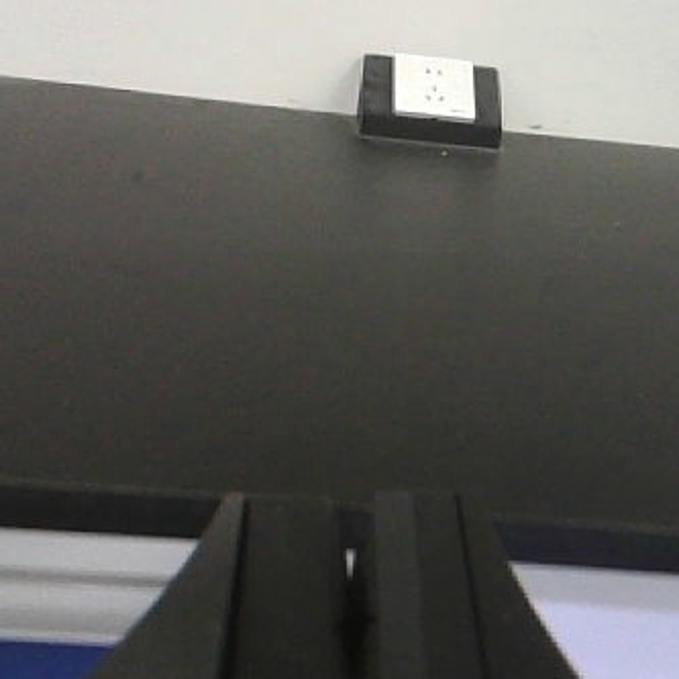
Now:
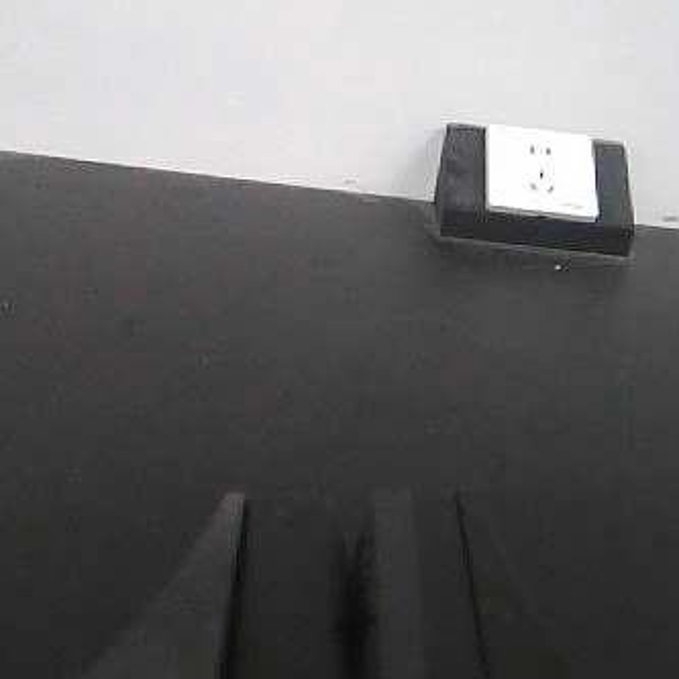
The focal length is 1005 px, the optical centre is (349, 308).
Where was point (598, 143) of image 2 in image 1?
[477, 68]
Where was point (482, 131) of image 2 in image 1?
[390, 58]
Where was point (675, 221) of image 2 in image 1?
[538, 128]
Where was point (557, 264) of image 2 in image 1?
[444, 151]
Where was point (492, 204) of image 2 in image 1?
[397, 110]
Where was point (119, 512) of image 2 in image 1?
[149, 254]
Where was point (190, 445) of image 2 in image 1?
[189, 229]
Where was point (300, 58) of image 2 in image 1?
[252, 3]
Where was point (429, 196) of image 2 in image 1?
[352, 111]
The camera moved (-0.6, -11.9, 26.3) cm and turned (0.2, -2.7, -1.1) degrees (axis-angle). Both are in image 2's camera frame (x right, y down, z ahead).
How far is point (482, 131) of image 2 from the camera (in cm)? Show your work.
Same point in image 1: (390, 58)
Lens distortion: small
Without the rotation = (390, 58) rotated by (-0.2, 2.7, 1.1) degrees = (442, 62)
Parallax in y = 62 - 131 = -69 px
Pixels from centre = 62 - 308 = -246 px
Depth = (focal length × move down - pixels from centre × move ahead) / parallax = (1005 × (-11.9) - (-246) × 26.3) / (-69) = (-11959.5 - (-6469.8)) / (-69) = -5489.7 / (-69) = 79.6 cm
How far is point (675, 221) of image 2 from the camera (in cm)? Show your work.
Same point in image 1: (538, 128)
Lens distortion: small
Without the rotation = (538, 128) rotated by (-0.2, 2.7, 1.1) degrees = (591, 134)
Parallax in y = 134 - 221 = -87 px
Pixels from centre = 134 - 308 = -174 px
Depth = (focal length × move down - pixels from centre × move ahead) / parallax = (1005 × (-11.9) - (-174) × 26.3) / (-87) = (-11959.5 - (-4576.2)) / (-87) = -7383.3 / (-87) = 84.9 cm
